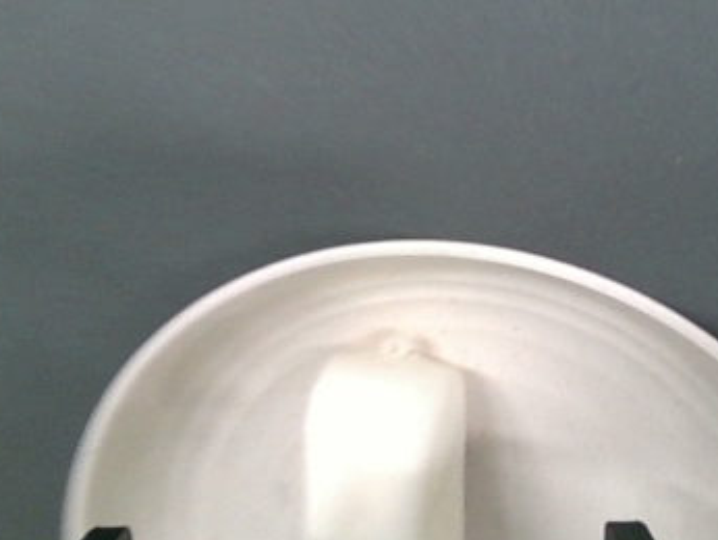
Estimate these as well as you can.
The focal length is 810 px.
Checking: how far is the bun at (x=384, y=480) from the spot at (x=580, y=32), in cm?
About 11.1 centimetres.

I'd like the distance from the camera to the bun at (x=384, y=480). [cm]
Its depth is about 18.7 centimetres.

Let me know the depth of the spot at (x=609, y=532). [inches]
That's 5.5 inches.

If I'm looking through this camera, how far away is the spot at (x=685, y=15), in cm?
The depth is 16.7 centimetres.

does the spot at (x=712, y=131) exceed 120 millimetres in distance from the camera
yep

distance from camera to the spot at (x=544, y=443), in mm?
Approximately 200 millimetres.

